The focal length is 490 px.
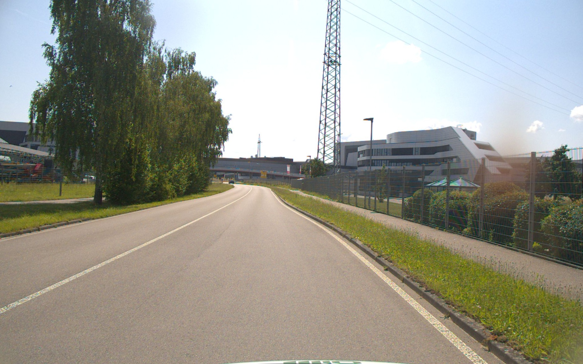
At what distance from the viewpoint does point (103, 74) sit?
81.3 ft

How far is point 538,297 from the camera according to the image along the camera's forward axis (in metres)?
5.73

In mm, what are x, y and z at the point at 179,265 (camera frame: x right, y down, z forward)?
(-2125, 1511, 8938)

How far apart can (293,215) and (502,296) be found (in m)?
17.1

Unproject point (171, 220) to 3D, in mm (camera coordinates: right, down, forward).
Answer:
(-4899, 1534, 19292)

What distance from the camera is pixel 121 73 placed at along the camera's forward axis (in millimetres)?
25496

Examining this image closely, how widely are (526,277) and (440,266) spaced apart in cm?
124

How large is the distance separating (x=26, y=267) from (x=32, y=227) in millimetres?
6187

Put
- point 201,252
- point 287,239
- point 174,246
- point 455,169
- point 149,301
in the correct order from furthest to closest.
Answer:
point 455,169, point 287,239, point 174,246, point 201,252, point 149,301

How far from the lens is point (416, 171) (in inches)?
749

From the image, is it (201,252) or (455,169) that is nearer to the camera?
(201,252)

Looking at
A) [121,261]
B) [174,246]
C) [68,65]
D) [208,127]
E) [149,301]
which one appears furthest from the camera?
[208,127]

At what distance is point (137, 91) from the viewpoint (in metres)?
27.8

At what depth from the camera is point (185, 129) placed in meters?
48.6

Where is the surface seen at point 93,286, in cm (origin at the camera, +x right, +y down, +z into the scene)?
(-297, 149, 717)

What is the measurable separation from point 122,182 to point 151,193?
3.57m

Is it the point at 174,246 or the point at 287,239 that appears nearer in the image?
the point at 174,246

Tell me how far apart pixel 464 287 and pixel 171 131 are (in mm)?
37058

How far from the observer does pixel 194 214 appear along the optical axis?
22.2 meters

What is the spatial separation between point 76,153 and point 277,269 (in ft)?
68.2

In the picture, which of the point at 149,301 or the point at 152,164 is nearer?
the point at 149,301

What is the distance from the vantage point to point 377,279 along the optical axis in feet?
25.3

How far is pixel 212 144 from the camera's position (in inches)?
2658
